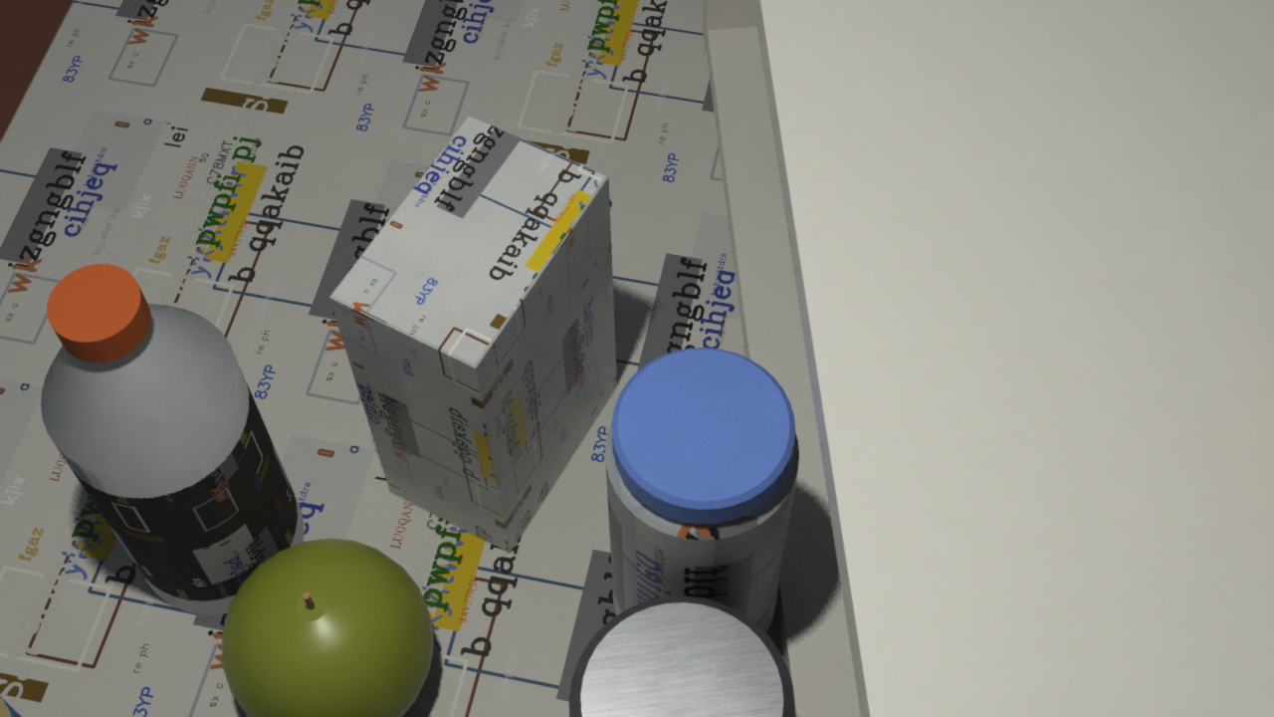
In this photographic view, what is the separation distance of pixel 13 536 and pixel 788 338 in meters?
0.338

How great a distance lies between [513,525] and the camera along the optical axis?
2.189 ft

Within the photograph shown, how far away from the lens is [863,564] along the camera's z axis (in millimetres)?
472

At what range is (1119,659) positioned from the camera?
17.99 inches

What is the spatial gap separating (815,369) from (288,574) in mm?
219

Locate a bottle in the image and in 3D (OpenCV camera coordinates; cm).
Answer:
(165, 439), at (-16.0, 2.7, 55.7)

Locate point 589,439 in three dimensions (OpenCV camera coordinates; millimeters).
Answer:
(-20, 35, 708)

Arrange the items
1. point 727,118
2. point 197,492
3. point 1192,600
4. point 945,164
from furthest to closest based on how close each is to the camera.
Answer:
point 727,118
point 197,492
point 945,164
point 1192,600

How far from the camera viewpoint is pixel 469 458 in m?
0.619

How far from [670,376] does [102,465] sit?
0.195 meters

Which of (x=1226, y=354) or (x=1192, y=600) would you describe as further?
(x=1226, y=354)

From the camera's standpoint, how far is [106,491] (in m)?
0.574

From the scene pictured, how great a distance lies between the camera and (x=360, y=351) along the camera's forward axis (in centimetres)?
58.9

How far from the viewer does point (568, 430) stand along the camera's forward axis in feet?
2.238

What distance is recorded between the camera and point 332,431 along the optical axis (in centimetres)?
71.1

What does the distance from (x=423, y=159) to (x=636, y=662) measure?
329mm

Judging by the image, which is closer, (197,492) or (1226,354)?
(1226,354)

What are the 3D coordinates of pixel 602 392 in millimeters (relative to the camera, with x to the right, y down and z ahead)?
(-15, 15, 704)
